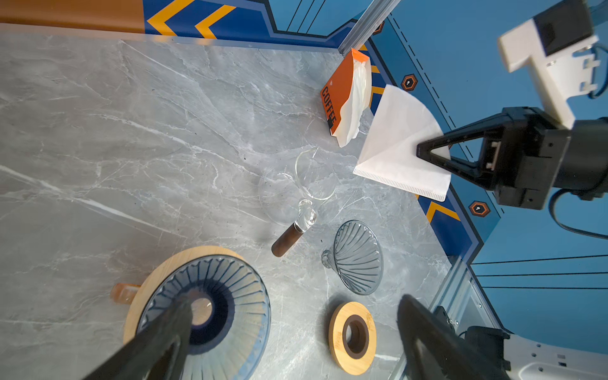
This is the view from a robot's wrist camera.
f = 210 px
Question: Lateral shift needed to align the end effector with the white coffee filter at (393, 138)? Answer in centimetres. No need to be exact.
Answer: right: 12 cm

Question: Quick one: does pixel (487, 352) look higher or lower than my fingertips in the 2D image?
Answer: lower

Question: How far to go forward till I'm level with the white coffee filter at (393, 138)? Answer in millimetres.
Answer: 197 mm

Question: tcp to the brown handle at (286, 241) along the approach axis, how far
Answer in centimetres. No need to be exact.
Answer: 18 cm

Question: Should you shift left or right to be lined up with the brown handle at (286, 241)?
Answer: left

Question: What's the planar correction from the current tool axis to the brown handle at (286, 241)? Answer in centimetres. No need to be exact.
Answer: left: 1 cm; down: 12 cm

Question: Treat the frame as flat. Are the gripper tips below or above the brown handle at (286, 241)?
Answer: below

